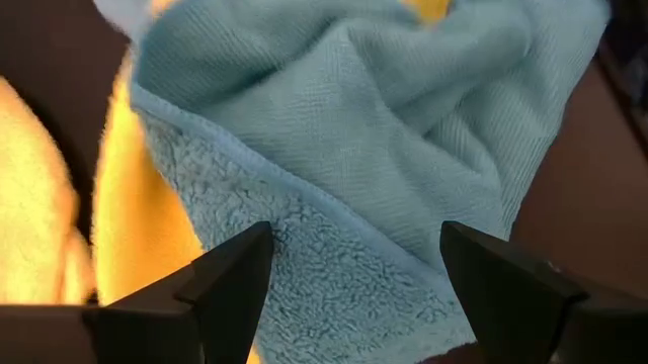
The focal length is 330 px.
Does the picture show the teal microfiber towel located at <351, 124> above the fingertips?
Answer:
Yes.
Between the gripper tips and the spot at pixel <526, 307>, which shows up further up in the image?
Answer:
The gripper tips.
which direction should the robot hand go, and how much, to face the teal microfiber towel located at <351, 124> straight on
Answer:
Left by 0.2 cm, then up by 3.6 cm.
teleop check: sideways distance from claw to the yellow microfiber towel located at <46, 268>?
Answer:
Left by 13.2 cm.
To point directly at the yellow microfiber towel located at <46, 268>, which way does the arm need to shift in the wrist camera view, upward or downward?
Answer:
Down.
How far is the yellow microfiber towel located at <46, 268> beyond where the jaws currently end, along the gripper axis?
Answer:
2.3 cm.
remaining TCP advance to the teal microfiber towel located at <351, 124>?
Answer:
1.7 cm.
